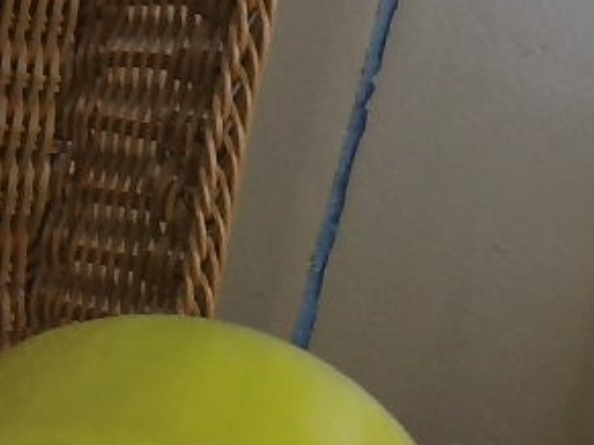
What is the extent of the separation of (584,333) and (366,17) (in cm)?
23.7

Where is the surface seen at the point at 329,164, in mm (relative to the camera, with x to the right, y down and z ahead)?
(14, -25, 403)

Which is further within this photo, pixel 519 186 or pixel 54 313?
pixel 519 186

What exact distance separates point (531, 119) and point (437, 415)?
15.4 cm

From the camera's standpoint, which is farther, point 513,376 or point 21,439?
point 513,376

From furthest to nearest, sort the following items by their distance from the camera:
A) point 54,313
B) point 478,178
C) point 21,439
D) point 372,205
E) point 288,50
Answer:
point 478,178
point 372,205
point 288,50
point 54,313
point 21,439

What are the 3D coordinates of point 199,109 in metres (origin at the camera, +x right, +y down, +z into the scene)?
(-0.031, -0.036, 0.299)

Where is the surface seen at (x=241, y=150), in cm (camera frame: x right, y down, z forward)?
(-1.7, -2.3, 30.1)

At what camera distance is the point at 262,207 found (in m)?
0.389

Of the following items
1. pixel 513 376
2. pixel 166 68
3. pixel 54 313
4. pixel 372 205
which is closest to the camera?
pixel 166 68

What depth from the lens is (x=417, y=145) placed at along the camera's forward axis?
0.428m

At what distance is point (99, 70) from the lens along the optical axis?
0.320m

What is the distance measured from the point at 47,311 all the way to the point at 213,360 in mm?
198

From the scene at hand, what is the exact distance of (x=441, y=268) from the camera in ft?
1.489

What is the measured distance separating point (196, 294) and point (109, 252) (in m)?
0.035

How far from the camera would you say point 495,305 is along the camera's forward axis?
479 millimetres

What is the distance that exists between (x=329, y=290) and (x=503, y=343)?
12.1 centimetres

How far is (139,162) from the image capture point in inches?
12.29

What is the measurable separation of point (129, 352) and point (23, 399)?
1.9cm

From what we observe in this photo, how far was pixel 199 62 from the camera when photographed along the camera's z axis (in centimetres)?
30.0

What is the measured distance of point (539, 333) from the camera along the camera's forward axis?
505mm

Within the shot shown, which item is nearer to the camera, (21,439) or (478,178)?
(21,439)

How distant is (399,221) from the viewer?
43.2cm
